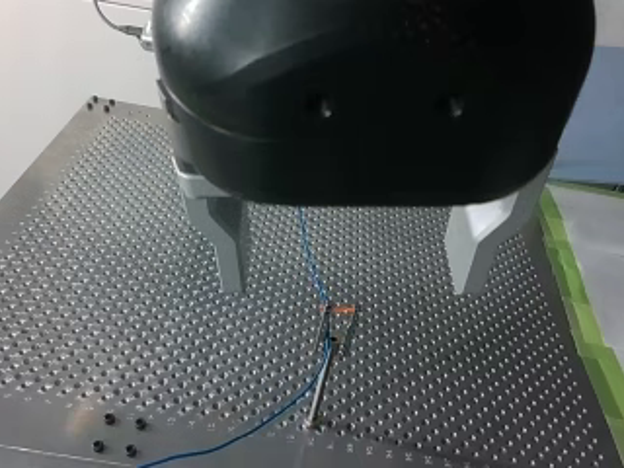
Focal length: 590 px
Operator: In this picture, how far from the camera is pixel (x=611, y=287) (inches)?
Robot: Approximately 34.9 inches
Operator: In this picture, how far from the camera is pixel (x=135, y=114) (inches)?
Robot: Approximately 42.4 inches
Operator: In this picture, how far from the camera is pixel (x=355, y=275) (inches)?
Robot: Approximately 31.8 inches
